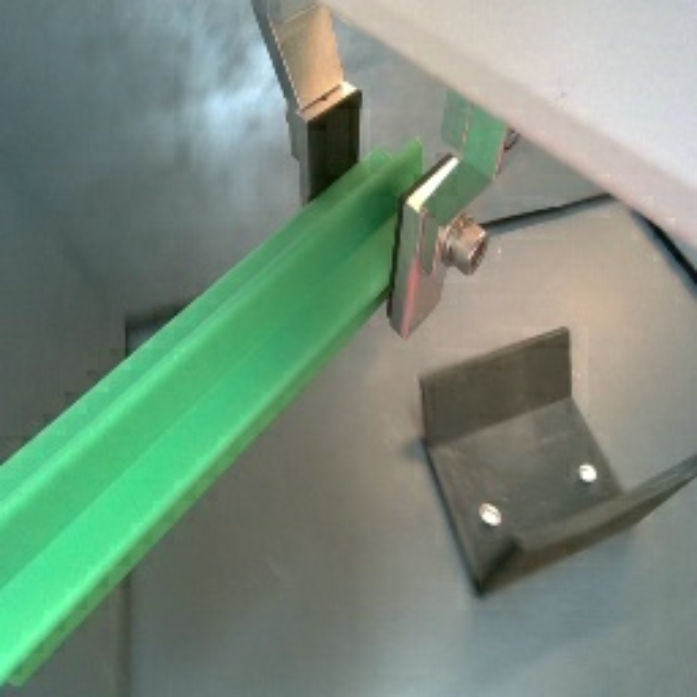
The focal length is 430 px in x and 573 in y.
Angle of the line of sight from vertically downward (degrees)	37
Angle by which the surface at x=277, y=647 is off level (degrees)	0
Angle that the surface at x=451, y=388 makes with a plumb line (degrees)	40
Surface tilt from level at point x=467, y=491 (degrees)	0
